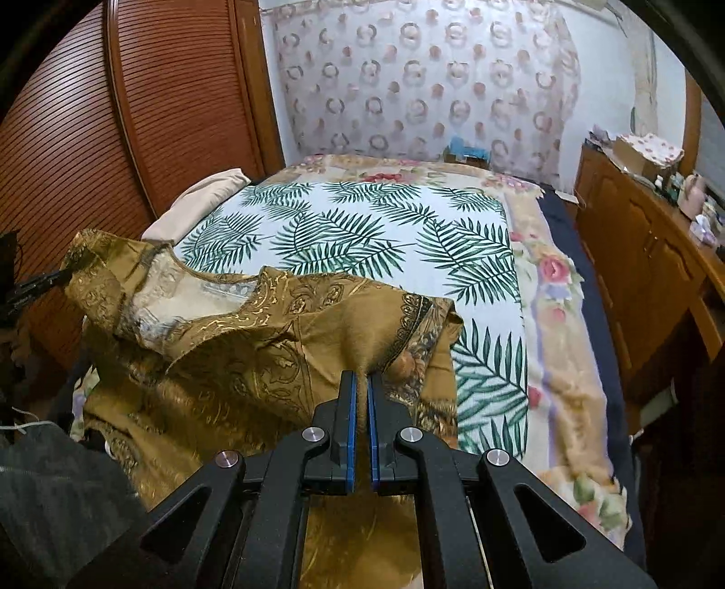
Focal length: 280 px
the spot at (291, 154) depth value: 85 inches
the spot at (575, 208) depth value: 58 inches
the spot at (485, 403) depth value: 9 inches
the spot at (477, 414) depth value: 8 inches
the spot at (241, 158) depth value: 47 inches
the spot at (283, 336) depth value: 6 inches
